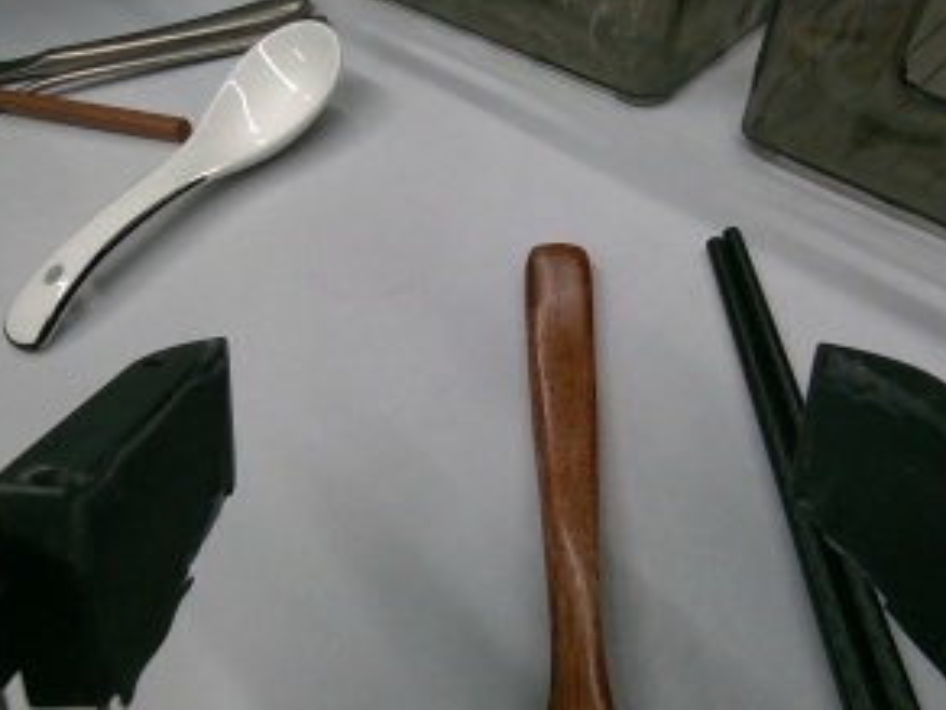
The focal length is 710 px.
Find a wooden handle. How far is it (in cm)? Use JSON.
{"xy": [555, 267], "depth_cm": 16.9}
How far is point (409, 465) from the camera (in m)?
0.148
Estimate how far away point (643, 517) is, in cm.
13.4
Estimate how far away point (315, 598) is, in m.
0.132
